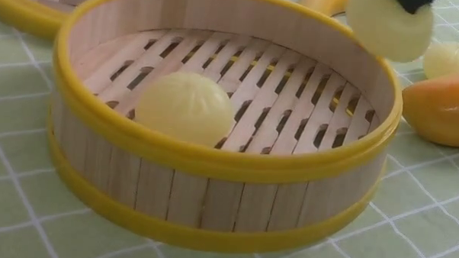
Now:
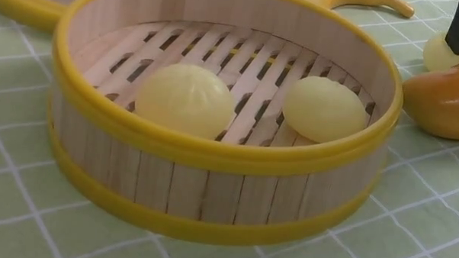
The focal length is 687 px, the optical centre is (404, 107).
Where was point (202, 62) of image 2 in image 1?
[202, 69]
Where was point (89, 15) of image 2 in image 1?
[90, 23]
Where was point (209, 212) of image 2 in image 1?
[209, 219]
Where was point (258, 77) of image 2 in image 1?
[258, 84]
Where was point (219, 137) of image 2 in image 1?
[218, 144]
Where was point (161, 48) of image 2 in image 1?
[161, 56]
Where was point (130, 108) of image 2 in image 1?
[130, 115]
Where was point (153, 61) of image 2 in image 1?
[153, 69]
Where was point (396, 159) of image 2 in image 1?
[396, 167]
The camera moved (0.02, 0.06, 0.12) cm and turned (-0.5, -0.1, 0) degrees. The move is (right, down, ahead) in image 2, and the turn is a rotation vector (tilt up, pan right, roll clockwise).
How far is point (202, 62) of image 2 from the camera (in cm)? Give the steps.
In image 1: (202, 69)
Lens distortion: small
Without the rotation = (202, 69) rotated by (0.5, 0.1, 0) degrees = (203, 63)
Disparity in x = 203 − 202 = 1 px, too small to triangulate
Depth ≈ 50.0 cm
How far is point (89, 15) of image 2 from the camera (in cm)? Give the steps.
In image 1: (90, 23)
Lens distortion: small
Without the rotation = (90, 23) rotated by (0.5, 0.1, 0) degrees = (91, 17)
Disparity in x = 91 − 89 = 2 px, too small to triangulate
Depth ≈ 45.8 cm
